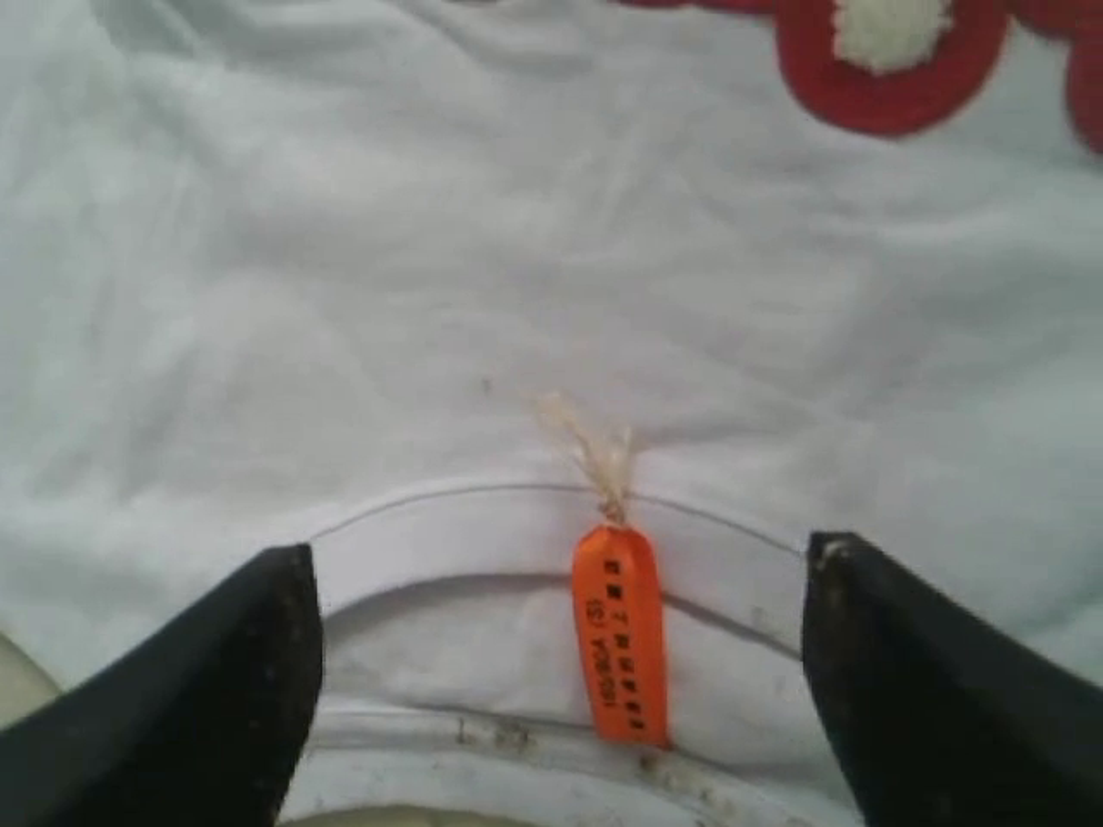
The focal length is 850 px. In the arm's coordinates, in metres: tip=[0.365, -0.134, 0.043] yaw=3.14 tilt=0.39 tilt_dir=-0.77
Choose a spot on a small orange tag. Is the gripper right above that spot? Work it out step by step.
Small orange tag: pixel (621, 634)
Where the gripper would land: (634, 507)
Error right in the picture: about -0.001 m
Error up in the picture: about -0.024 m
Picture right, in the arm's axes = (cos(yaw), sin(yaw)) = (cos(3.14), sin(3.14)) = (-1.000, 0.002)
Picture up, in the arm's axes = (-sin(yaw), cos(yaw)) = (-0.002, -1.000)
Move = error right * picture right + error up * picture up = -0.001 * (-1.000, 0.002) + (-0.024) * (-0.002, -1.000) = (0.001, 0.024) m
New position = tip + move = (0.365, -0.134) + (0.001, 0.024) = (0.366, -0.110) m
Length of the move = sqrt(0.001^2 + 0.024^2) = 0.024 m
Lined up (within 0.02 m)? 0.024 >= 0.02, so no
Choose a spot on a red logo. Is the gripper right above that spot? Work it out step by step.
Red logo: pixel (890, 61)
Where the gripper would land: (634, 507)
Error right in the picture: about 0.046 m
Error up in the picture: about 0.086 m
Picture right, in the arm's axes = (cos(yaw), sin(yaw)) = (cos(3.14), sin(3.14)) = (-1.000, 0.002)
Picture up, in the arm's axes = (-sin(yaw), cos(yaw)) = (-0.002, -1.000)
Move = error right * picture right + error up * picture up = 0.046 * (-1.000, 0.002) + 0.086 * (-0.002, -1.000) = (-0.046, -0.086) m
New position = tip + move = (0.365, -0.134) + (-0.046, -0.086) = (0.319, -0.220) m
Length of the move = sqrt((-0.046)^2 + (-0.086)^2) = 0.098 m
Lined up (within 0.02 m)? 0.098 >= 0.02, so no
